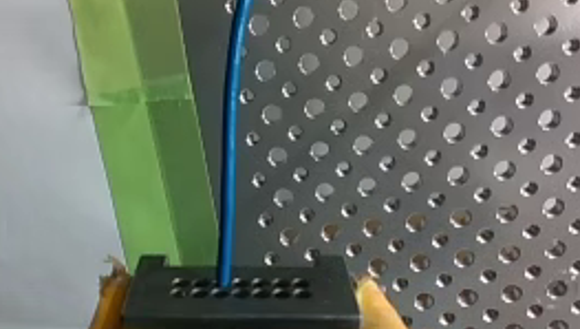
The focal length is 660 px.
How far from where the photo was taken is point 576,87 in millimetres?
305

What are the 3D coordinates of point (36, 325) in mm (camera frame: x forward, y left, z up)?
(344, 137, -87)

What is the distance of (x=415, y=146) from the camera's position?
1.023 feet

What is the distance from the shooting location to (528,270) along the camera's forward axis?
0.33 metres

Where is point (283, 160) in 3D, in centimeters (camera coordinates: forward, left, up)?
(31.8, 0.3, 0.2)

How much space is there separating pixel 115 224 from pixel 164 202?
28 millimetres

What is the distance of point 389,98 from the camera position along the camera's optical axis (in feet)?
1.01

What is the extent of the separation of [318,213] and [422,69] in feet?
0.26

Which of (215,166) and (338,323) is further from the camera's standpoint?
(215,166)

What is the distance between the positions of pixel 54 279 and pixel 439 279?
0.20 m

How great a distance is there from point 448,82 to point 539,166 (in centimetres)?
5.6

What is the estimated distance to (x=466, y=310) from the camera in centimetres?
32.7

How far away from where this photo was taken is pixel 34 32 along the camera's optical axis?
12.18 inches

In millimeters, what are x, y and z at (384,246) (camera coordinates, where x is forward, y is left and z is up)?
(322, -45, -39)

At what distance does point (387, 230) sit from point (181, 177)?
0.10 meters

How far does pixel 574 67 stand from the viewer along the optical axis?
0.30m

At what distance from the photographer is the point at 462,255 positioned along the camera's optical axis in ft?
1.06

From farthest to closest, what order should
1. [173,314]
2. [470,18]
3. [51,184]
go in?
[51,184] → [470,18] → [173,314]

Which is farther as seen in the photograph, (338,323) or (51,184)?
(51,184)

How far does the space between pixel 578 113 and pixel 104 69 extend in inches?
8.41

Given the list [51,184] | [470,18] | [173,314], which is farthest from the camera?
[51,184]

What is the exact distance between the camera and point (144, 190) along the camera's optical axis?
32.2 centimetres

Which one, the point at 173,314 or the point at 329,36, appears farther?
the point at 329,36
